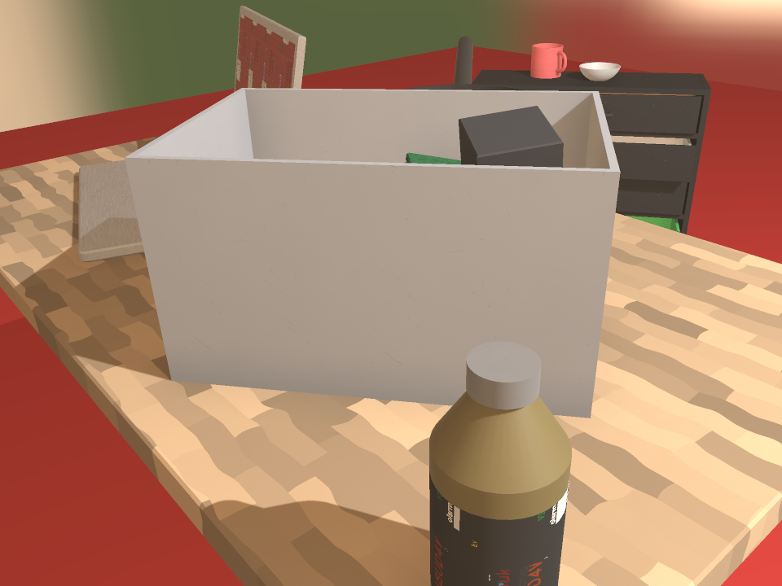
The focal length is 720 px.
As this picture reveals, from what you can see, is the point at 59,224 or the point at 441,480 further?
the point at 59,224

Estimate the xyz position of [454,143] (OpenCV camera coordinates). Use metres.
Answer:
(0.053, -0.126, 0.609)

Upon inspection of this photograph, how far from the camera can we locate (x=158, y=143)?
1.587ft

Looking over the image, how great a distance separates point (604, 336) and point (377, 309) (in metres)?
0.204

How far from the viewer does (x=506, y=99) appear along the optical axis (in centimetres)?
58.4

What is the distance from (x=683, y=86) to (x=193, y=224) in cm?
189.1

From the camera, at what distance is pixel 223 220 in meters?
0.461

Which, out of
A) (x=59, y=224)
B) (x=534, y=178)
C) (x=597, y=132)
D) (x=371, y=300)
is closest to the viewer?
(x=534, y=178)

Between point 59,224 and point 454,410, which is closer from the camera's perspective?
point 454,410

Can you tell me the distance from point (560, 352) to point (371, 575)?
0.182m

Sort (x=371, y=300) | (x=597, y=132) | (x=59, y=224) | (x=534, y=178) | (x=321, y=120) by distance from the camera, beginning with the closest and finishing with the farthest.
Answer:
(x=534, y=178) → (x=371, y=300) → (x=597, y=132) → (x=321, y=120) → (x=59, y=224)

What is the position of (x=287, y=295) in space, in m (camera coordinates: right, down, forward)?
(-0.068, 0.001, 0.478)

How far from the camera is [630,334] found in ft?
1.870

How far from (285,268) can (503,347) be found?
209 mm

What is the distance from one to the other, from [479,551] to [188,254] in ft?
0.918

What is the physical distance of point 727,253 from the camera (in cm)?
69.4

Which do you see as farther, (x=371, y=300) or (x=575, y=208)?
(x=371, y=300)

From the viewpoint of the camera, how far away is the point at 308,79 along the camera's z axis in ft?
17.612

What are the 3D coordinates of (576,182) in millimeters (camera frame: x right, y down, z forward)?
(104, -62, 406)

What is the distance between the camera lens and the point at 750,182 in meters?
3.115

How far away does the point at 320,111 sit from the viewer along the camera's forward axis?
2.027 ft

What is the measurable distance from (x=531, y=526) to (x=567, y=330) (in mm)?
180

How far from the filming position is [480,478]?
0.941 ft
